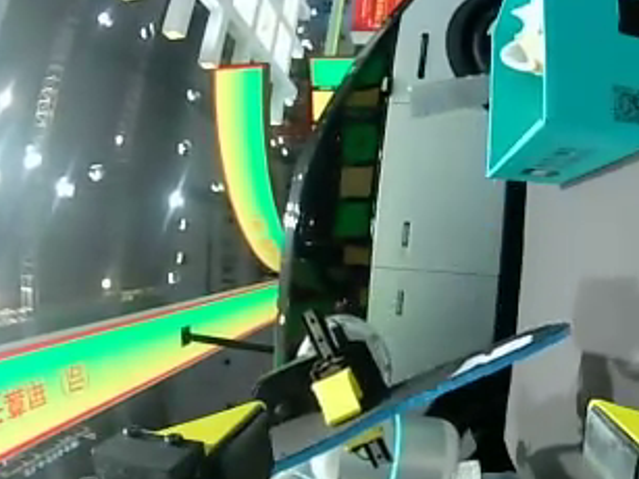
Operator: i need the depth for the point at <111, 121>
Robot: 5.23 metres.
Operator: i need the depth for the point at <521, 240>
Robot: 2.53 metres.
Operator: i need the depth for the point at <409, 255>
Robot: 2.67 metres.
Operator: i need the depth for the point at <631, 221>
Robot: 0.43 metres.
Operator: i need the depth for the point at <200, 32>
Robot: 6.41 metres.
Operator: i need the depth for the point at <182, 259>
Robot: 6.54 metres.
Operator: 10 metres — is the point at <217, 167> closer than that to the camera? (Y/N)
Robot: Y.
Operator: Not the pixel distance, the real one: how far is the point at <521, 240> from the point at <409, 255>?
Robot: 0.72 metres.
